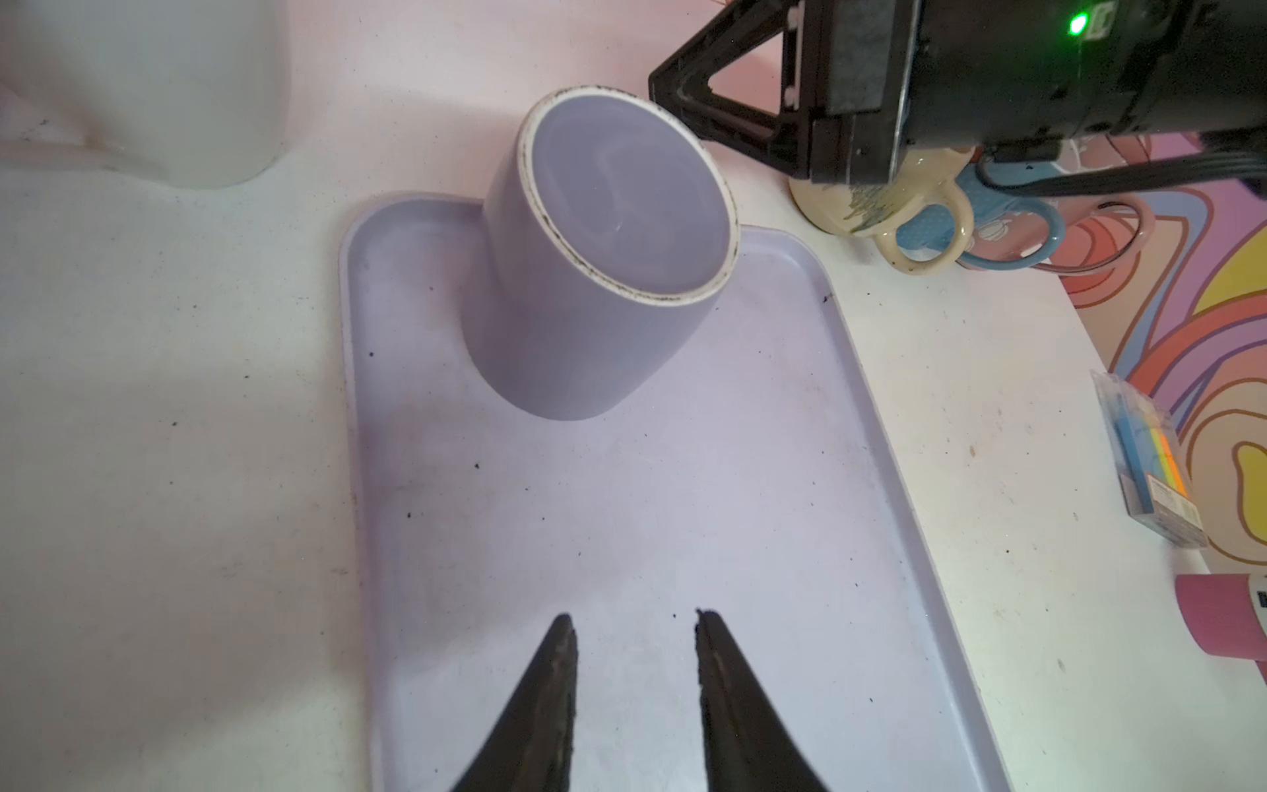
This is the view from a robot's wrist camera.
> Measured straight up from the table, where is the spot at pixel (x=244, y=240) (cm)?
0.0
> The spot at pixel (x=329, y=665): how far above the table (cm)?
0.0
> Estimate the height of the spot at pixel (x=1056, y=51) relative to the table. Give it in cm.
15.8
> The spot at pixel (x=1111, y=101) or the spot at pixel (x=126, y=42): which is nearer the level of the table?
spot at pixel (x=126, y=42)
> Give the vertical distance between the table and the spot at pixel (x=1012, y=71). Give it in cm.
15.0
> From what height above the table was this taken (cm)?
18.3
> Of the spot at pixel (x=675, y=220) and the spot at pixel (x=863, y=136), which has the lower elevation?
spot at pixel (x=675, y=220)
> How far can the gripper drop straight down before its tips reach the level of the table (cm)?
8.6
